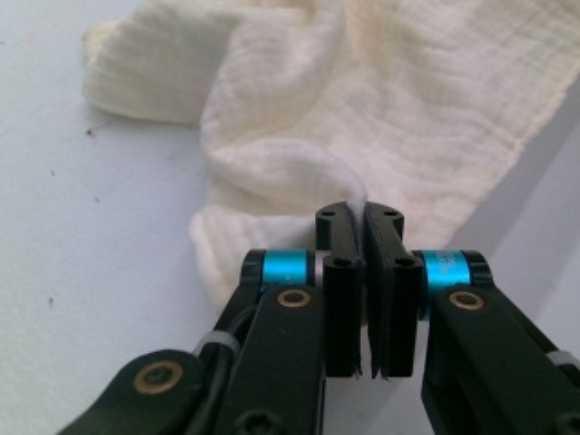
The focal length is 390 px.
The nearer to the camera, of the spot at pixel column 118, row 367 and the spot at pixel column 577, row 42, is the spot at pixel column 118, row 367.
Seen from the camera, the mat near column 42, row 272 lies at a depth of 16.8cm.
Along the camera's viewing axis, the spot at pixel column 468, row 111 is 17.1cm out.
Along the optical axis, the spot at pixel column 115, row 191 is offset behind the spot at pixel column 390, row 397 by 5.6cm.
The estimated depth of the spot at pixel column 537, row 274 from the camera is 14.1cm.
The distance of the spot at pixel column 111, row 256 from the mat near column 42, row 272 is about 2.9cm.
